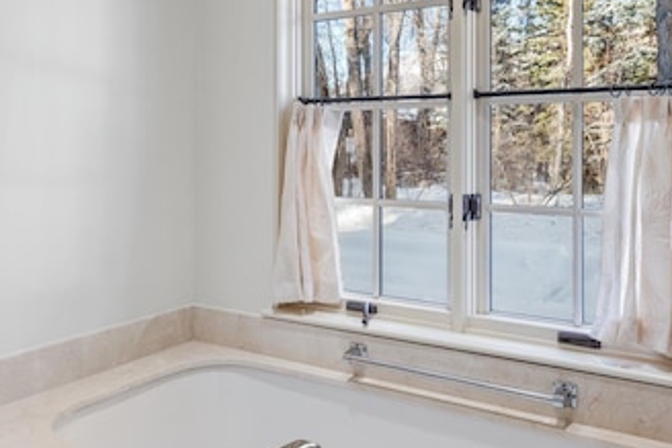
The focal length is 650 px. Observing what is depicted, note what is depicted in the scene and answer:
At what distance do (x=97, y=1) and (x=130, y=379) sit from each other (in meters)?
1.26

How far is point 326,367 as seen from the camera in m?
2.27

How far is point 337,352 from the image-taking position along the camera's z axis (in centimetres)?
225

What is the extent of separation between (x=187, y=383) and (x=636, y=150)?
161 centimetres

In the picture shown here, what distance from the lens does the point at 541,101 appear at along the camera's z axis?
196 cm

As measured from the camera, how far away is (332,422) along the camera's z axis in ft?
7.18

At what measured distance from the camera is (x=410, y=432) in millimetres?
2061

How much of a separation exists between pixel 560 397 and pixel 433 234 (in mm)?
630

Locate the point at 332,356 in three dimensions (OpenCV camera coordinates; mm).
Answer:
(-14, 437, 2260)

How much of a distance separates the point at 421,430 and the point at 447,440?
0.28 ft

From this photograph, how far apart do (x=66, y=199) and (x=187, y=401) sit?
81 centimetres

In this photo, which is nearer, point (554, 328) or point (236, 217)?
point (554, 328)

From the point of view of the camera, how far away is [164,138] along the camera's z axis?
2.39 m

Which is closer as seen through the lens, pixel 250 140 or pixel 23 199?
pixel 23 199

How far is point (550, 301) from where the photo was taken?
6.69 feet

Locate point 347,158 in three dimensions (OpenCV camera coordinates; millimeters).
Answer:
(39, -244, 2355)

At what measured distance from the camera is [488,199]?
2.08 metres

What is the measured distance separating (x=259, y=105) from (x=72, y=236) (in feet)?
2.58

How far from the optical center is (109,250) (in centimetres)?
222

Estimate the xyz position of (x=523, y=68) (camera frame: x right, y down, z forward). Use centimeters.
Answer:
(58, -49, 199)

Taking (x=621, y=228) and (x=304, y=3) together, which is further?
(x=304, y=3)
